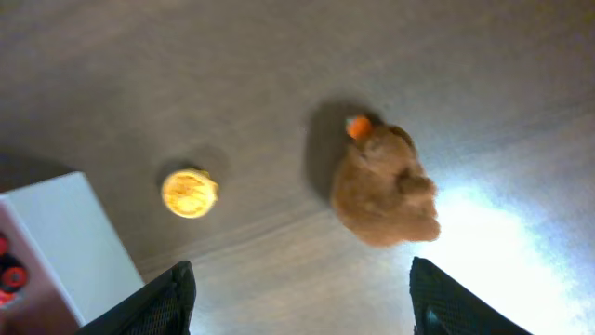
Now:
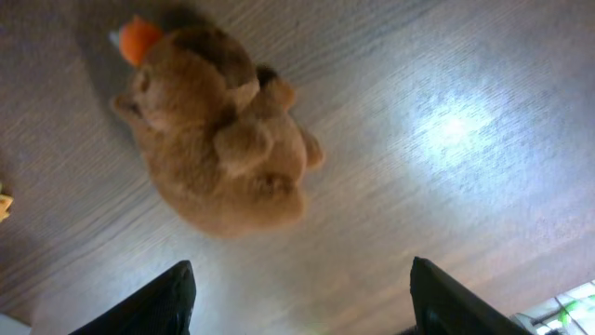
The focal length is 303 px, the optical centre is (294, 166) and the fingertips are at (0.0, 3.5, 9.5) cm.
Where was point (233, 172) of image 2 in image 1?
[410, 202]
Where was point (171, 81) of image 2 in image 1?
[389, 147]
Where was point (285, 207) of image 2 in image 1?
[433, 228]
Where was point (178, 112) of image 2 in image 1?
[387, 164]
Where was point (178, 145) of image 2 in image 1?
[379, 181]
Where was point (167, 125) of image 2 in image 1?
[379, 169]
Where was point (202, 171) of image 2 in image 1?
[390, 198]
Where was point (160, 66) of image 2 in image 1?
[384, 139]
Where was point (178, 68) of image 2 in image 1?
[394, 142]
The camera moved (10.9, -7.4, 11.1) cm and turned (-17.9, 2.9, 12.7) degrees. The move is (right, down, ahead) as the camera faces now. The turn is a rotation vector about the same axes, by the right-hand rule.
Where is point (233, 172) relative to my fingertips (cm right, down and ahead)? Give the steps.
Same point in image 1: (410, 202)
Lens distortion: small
Without the rotation = (410, 202) rotated by (17.9, -2.9, -12.7) degrees = (390, 82)
Shift in x = 390 - 233 = 157 px
Pixels from centre = 390 - 294 = 96 px
Depth = (focal length · move right - pixels from centre · move ahead) / shift = (303 · 10.9 - 96 · 11.1) / 157 = (3302.7 - 1065.6) / 157 = 2237.1 / 157 = 14.2 cm
Right of the camera = (x - centre x) · depth / focal length = (233 - 294) · 14.2 / 303 = -2.9 cm
Down from the camera = (y - centre y) · depth / focal length = (172 - 166) · 14.2 / 303 = 0.3 cm
Offset = (right, down, depth) - fingertips = (-2.9, 0.3, 14.2) - (0.0, 3.5, 9.5) = (-2.9, -3.2, 4.7) cm
Between the fingers? no
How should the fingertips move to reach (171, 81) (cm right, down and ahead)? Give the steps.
Same point in image 1: (389, 147)
Lens distortion: small
Without the rotation = (389, 147) rotated by (17.9, -2.9, -12.7) degrees = (362, 28)
Shift in x = 362 - 171 = 191 px
Pixels from centre = 362 - 294 = 68 px
Depth = (focal length · move right - pixels from centre · move ahead) / shift = (303 · 10.9 - 68 · 11.1) / 191 = (3302.7 - 754.8) / 191 = 2547.9 / 191 = 13.3 cm
Right of the camera = (x - centre x) · depth / focal length = (171 - 294) · 13.3 / 303 = -5.4 cm
Down from the camera = (y - centre y) · depth / focal length = (81 - 166) · 13.3 / 303 = -3.7 cm
Offset = (right, down, depth) - fingertips = (-5.4, -3.7, 13.3) - (0.0, 3.5, 9.5) = (-5.4, -7.2, 3.8) cm
Between the fingers? no
